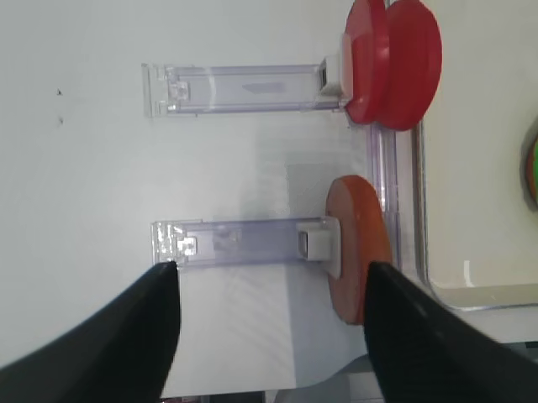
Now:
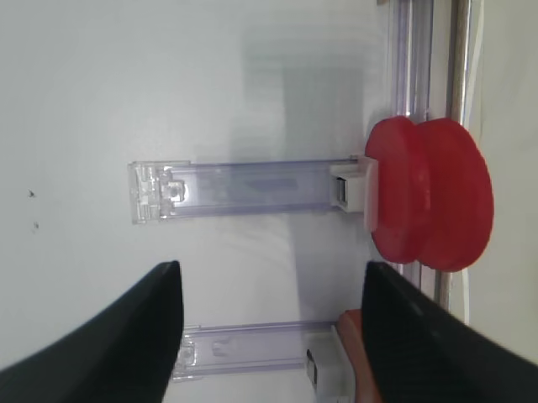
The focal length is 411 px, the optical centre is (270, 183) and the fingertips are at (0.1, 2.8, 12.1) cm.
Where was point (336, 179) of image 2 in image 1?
[318, 74]
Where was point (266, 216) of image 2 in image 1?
[260, 115]
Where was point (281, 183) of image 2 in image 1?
[271, 86]
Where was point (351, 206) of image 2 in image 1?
[330, 81]
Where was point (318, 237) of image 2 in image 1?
[305, 135]
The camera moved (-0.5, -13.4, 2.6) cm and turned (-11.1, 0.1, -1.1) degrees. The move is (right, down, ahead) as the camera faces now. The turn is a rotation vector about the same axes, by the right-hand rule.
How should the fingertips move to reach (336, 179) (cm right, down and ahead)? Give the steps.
In image 1: (318, 74)
Lens distortion: small
Without the rotation = (318, 74) rotated by (11.1, -0.1, 1.1) degrees = (324, -16)
Parallax in y = -16 - 179 = -195 px
Pixels from centre = -16 - 183 = -199 px
Depth = (focal length * move down - pixels from centre * move ahead) / parallax = (411 * (-13.4) - (-199) * 2.6) / (-195) = (-5507.4 - (-517.4)) / (-195) = -4990 / (-195) = 25.6 cm
Right of the camera = (x - centre x) * depth / focal length = (336 - 270) * 25.6 / 411 = 4.1 cm
Down from the camera = (y - centre y) * depth / focal length = (179 - 183) * 25.6 / 411 = -0.2 cm
From the fingertips = (right, down, depth) - fingertips = (4.1, -0.2, 25.6) - (0.1, 2.8, 12.1) = (4.0, -3.0, 13.5) cm
Between the fingers? no
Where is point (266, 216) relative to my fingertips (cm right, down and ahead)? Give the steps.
In image 1: (260, 115)
Lens distortion: small
Without the rotation = (260, 115) rotated by (11.1, -0.1, 1.1) degrees = (261, 29)
Parallax in y = 29 - 216 = -187 px
Pixels from centre = 29 - 183 = -154 px
Depth = (focal length * move down - pixels from centre * move ahead) / parallax = (411 * (-13.4) - (-154) * 2.6) / (-187) = (-5507.4 - (-400.4)) / (-187) = -5107 / (-187) = 27.3 cm
Right of the camera = (x - centre x) * depth / focal length = (266 - 270) * 27.3 / 411 = -0.3 cm
Down from the camera = (y - centre y) * depth / focal length = (216 - 183) * 27.3 / 411 = 2.2 cm
From the fingertips = (right, down, depth) - fingertips = (-0.3, 2.2, 27.3) - (0.1, 2.8, 12.1) = (-0.4, -0.6, 15.2) cm
Between the fingers? no
